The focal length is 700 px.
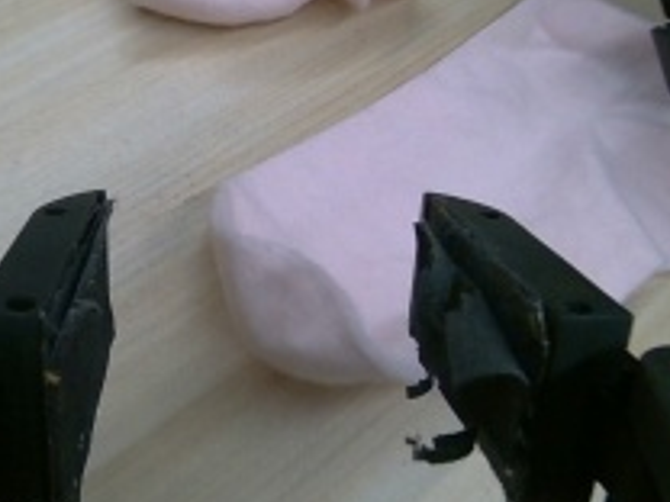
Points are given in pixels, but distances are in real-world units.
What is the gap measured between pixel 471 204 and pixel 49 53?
12.4 centimetres

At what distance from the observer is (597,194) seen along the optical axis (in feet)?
0.676

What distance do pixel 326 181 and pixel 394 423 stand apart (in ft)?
0.200

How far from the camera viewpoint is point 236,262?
0.515 feet

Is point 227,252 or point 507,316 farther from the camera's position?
point 227,252

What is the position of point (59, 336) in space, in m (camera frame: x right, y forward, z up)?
(-0.030, 0.074, -0.010)

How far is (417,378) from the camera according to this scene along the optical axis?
0.544 feet

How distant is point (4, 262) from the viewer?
0.078 metres

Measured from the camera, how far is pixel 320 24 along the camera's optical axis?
20.3 centimetres

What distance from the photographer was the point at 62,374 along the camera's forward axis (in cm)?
7.4

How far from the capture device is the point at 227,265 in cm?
15.8

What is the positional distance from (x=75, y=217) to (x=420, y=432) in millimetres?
102

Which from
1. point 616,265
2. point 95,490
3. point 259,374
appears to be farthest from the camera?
point 616,265

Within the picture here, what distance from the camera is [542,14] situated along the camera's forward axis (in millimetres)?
231

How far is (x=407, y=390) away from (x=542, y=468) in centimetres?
8.6

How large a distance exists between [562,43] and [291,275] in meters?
0.126

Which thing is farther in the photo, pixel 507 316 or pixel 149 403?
pixel 149 403

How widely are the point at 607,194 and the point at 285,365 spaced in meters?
0.107

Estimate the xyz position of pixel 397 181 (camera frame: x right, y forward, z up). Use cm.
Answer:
(1.5, 18.9, 1.8)

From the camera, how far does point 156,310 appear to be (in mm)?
156

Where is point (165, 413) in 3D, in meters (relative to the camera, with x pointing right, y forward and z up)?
(-0.037, 0.149, -0.035)

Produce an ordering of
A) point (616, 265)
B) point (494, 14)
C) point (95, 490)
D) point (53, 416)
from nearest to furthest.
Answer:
1. point (53, 416)
2. point (95, 490)
3. point (616, 265)
4. point (494, 14)

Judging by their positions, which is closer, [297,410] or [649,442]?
[649,442]
